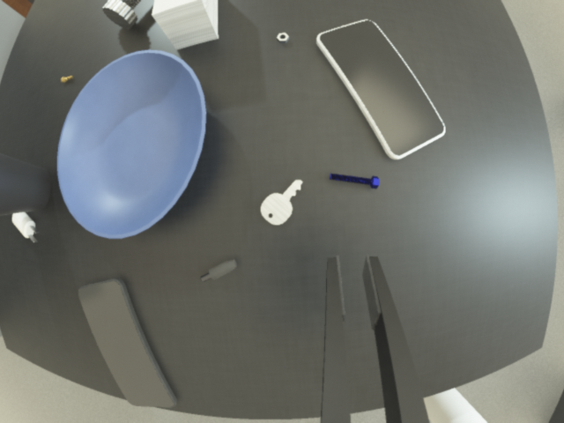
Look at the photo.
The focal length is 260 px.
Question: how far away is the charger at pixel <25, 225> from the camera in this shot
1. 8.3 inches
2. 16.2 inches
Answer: 1.

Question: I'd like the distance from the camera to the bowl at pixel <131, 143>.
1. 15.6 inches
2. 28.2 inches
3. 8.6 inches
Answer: 3.

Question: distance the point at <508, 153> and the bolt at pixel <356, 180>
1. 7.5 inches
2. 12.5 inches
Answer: 1.

